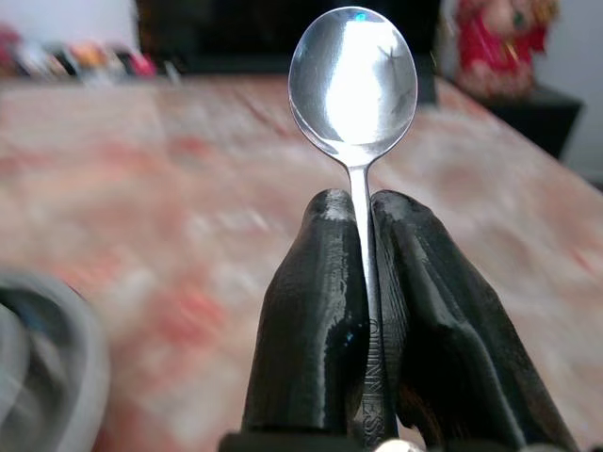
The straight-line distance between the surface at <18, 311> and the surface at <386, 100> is 18.6 centimetres.
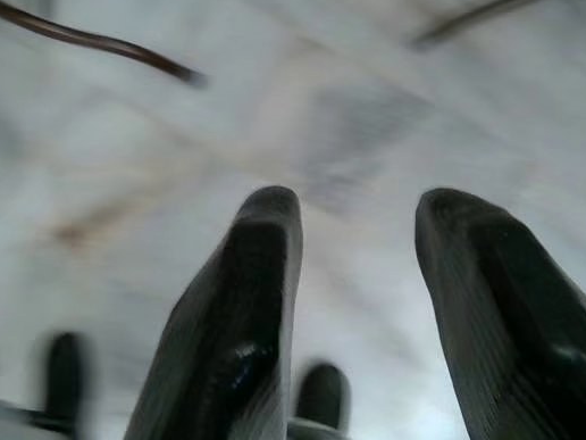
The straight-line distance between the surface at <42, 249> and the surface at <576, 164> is 93.0 centimetres.
